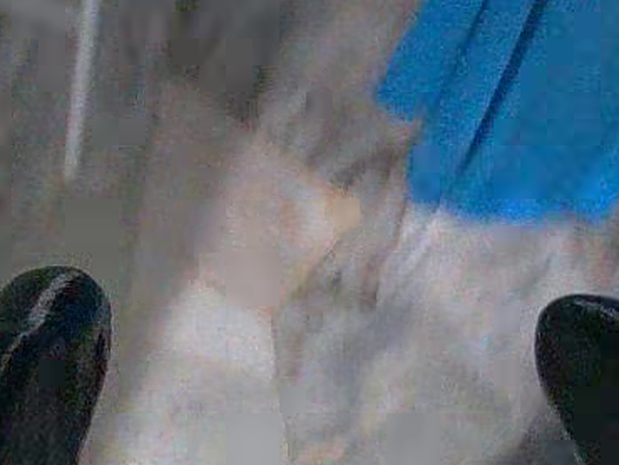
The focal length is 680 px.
The spot at pixel (17, 71): how much farther than the spot at pixel (455, 450)?
Answer: 146 mm.
Find the distance between the spot at pixel (163, 440) and the camera.
Answer: 693 mm.
Tell me the distance between the camera and the spot at pixel (81, 30).
Answer: 737 mm.
So how far away from us is the spot at pixel (280, 422) in this picture?
Answer: 723 mm.
How far does the spot at pixel (87, 250) lie from the point of view of this shot?
Answer: 784 mm.
